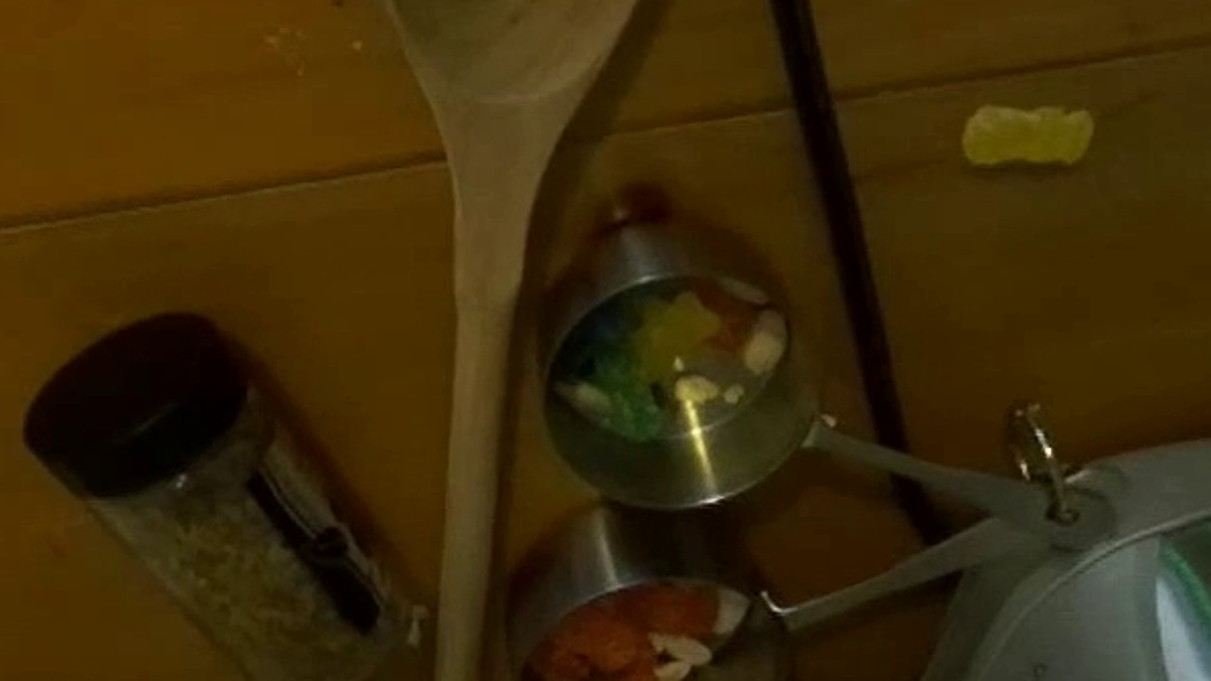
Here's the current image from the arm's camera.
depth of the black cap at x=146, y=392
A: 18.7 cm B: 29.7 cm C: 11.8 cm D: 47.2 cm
B
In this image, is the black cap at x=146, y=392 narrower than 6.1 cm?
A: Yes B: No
A
